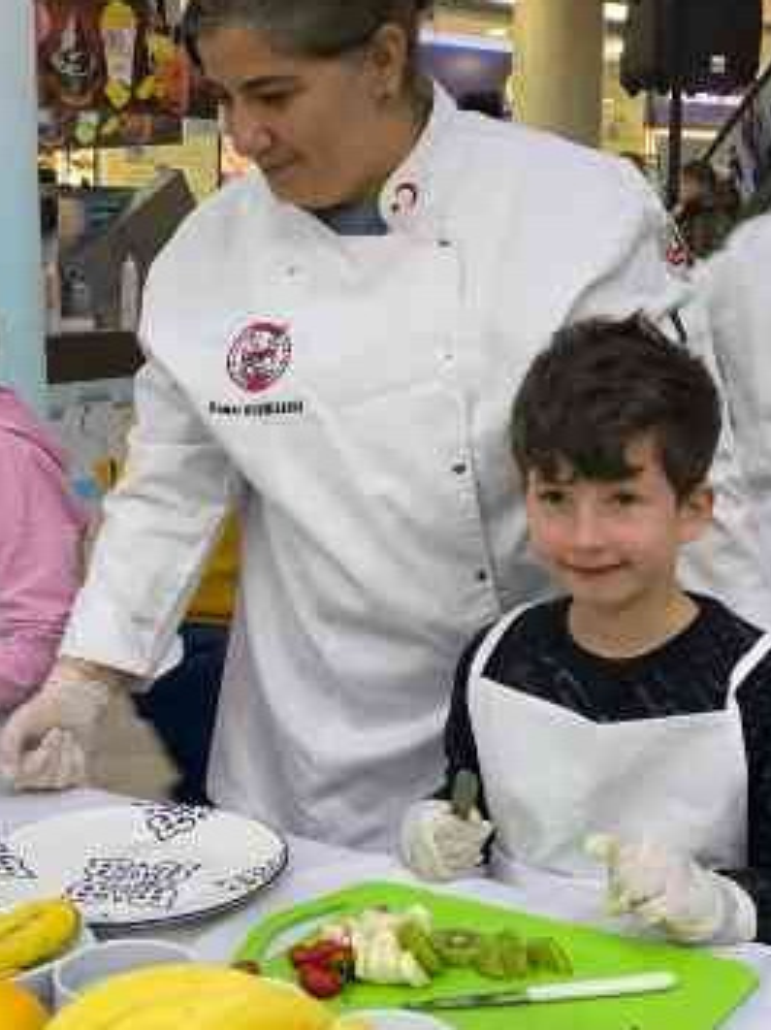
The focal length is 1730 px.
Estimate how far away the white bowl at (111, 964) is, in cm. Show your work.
Endpoints: (51, 994), (187, 947)
Actual span ≈ 8.7 cm
Apparent span = √((187 - 51)² + (994 - 947)²) = 144 px
Depth = focal length · actual span / apparent span = 1730 · 8.7 / 144 = 104.5 cm
